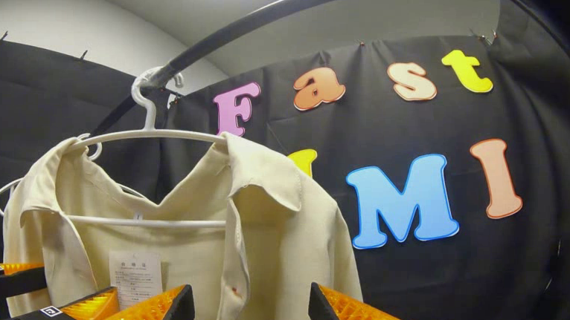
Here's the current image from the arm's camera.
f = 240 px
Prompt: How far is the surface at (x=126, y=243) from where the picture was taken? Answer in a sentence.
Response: The surface at (x=126, y=243) is at a depth of 7.1 inches.

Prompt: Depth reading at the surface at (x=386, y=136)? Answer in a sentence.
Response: In camera coordinates, the surface at (x=386, y=136) has a depth of 31.2 inches.

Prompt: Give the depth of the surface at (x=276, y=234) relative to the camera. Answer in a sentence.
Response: The estimated depth of the surface at (x=276, y=234) from the camera is 7.9 inches.

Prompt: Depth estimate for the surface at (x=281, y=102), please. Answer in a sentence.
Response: The depth at the surface at (x=281, y=102) is 41.1 inches.

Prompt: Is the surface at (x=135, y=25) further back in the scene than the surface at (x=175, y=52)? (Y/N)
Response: N

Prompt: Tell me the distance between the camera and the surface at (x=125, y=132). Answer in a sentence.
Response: The camera sees the surface at (x=125, y=132) at a depth of 7.9 inches.

